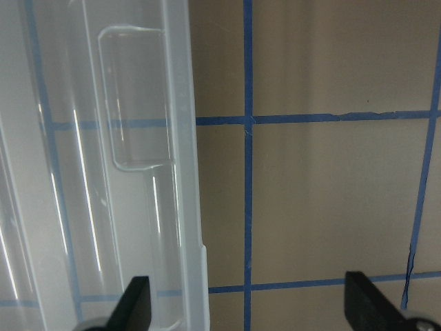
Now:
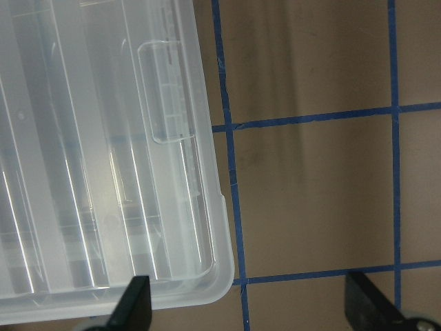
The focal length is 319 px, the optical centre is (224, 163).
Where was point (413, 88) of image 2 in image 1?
[270, 97]
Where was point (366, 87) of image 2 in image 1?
[216, 91]
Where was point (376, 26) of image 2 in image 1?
[228, 18]
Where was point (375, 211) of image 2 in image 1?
[224, 229]
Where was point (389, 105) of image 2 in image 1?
[242, 114]
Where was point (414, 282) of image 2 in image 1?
[265, 303]
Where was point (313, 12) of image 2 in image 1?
out of view
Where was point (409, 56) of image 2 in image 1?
[267, 58]
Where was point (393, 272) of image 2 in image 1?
[243, 292]
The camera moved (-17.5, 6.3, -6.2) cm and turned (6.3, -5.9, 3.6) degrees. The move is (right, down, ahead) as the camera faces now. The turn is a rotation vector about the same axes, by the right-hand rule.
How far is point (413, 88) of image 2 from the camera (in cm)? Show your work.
Same point in image 1: (270, 97)
Lens distortion: small
Without the rotation = (270, 97) rotated by (-6.3, 5.9, -3.6) degrees = (300, 128)
Shift in x = 300 - 413 = -113 px
Pixels from centre = 300 - 224 = 76 px
Depth = (focal length · move right - pixels from centre · move ahead) / shift = (319 · (-17.5) - 76 · (-6.2)) / (-113) = (-5582.5 - (-471.2)) / (-113) = -5111.3 / (-113) = 45.2 cm
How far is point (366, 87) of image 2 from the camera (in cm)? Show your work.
Same point in image 1: (216, 91)
Lens distortion: small
Without the rotation = (216, 91) rotated by (-6.3, 5.9, -3.6) degrees = (245, 127)
Shift in x = 245 - 366 = -121 px
Pixels from centre = 245 - 224 = 21 px
Depth = (focal length · move right - pixels from centre · move ahead) / shift = (319 · (-17.5) - 21 · (-6.2)) / (-121) = (-5582.5 - (-130.2)) / (-121) = -5452.3 / (-121) = 45.1 cm
